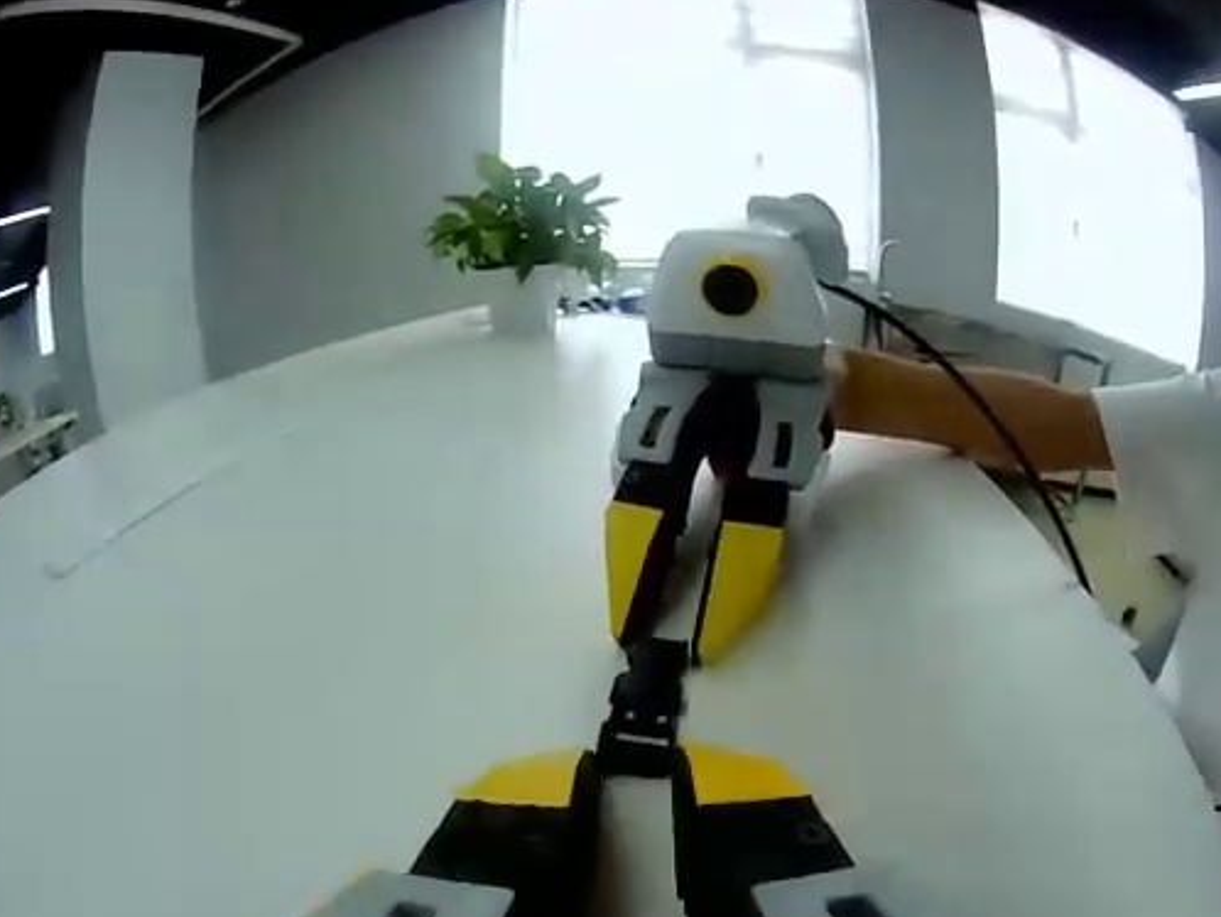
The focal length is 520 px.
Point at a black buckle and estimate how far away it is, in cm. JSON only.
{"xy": [638, 731], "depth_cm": 12.5}
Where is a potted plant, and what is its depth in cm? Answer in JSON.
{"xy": [530, 229], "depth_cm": 85.6}
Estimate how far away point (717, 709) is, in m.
0.14
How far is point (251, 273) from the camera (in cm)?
246.2
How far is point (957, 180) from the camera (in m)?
1.65
